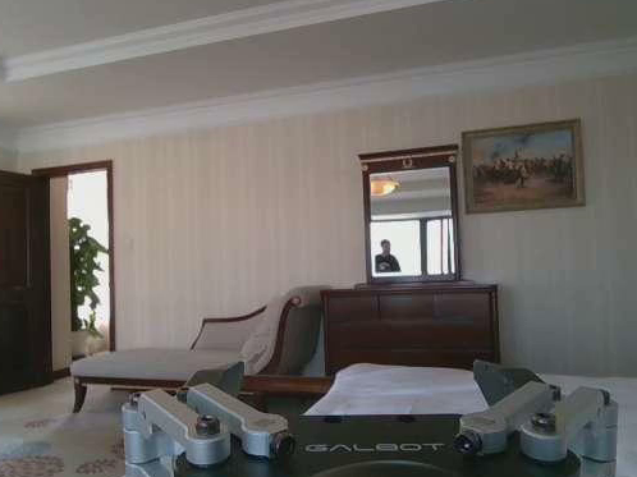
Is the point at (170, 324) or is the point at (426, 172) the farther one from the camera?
The point at (170, 324) is deeper.

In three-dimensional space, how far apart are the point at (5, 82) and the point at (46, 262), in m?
Best guess: 1.73 metres.

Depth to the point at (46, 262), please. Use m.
4.79 metres from the camera.

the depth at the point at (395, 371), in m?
1.69 metres or so.

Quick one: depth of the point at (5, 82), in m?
3.79 metres or so.

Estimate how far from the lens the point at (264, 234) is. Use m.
Approximately 4.11 metres.

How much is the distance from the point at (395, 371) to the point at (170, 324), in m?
Approximately 3.06 metres.

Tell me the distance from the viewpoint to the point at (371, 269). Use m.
Its depth is about 3.77 metres.

